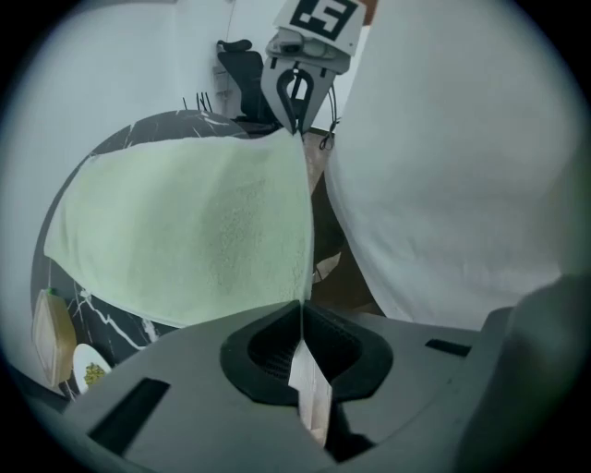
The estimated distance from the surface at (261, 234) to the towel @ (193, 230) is 9.0 cm.
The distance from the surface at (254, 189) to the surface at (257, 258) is 8.4 cm.
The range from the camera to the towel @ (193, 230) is 14.8 cm.
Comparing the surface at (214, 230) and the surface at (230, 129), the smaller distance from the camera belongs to the surface at (214, 230).
